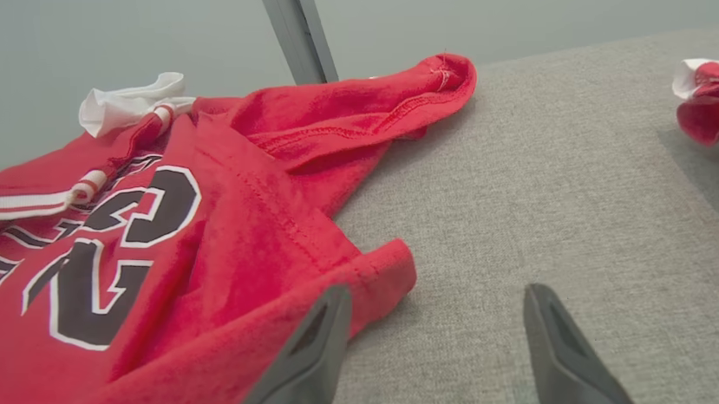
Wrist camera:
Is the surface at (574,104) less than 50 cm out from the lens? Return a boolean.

true

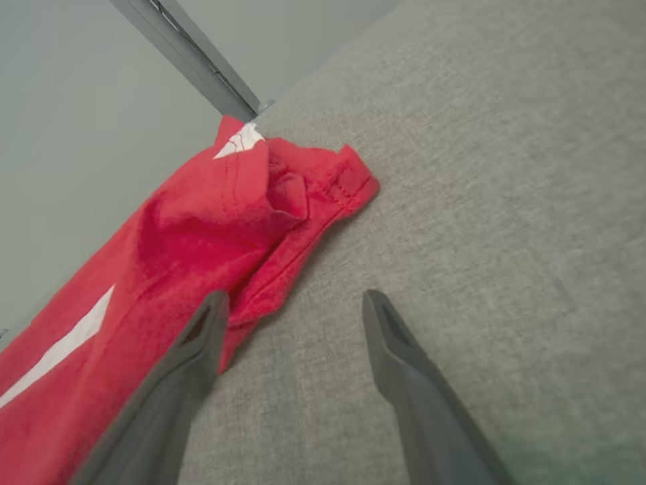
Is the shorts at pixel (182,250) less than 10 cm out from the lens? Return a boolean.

false

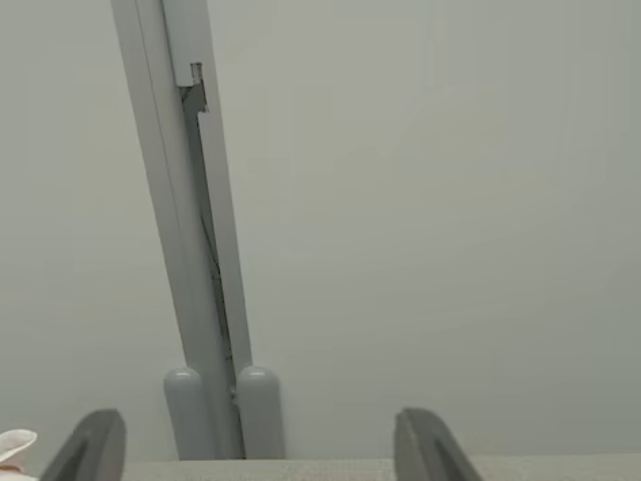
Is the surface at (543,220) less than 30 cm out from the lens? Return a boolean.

false

